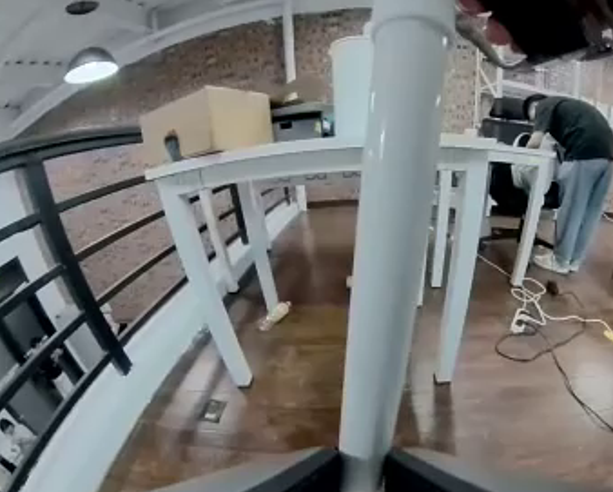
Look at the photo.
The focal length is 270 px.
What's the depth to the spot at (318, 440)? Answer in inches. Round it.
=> 27 inches.
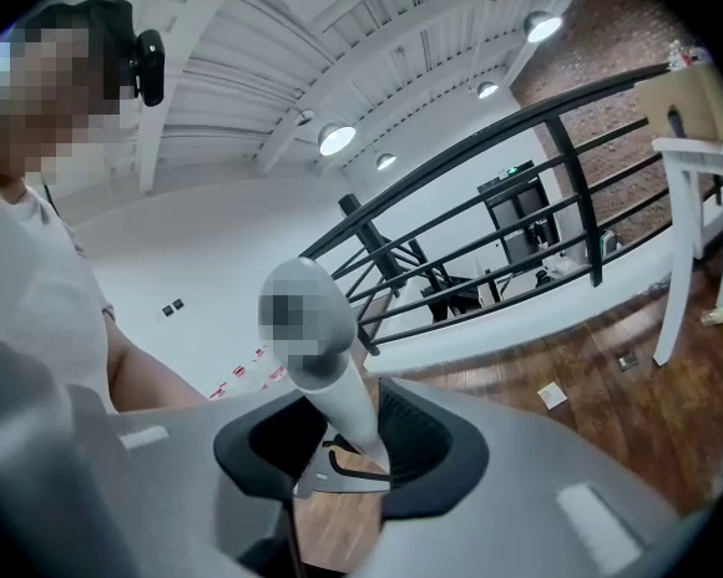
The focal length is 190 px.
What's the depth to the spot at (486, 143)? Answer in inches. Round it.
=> 21 inches.
